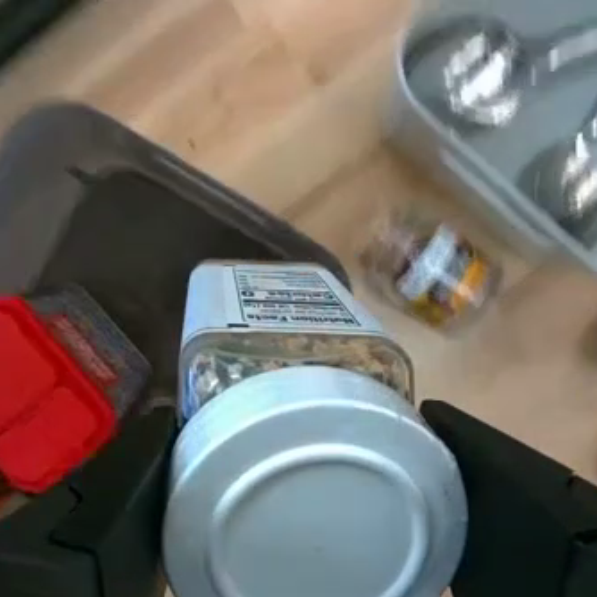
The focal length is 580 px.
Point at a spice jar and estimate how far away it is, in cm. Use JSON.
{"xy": [431, 270], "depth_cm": 24.2}
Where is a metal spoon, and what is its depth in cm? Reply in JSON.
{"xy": [487, 61], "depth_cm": 23.7}
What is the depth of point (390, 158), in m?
0.27
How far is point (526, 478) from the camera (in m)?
0.07
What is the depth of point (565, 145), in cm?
27.0
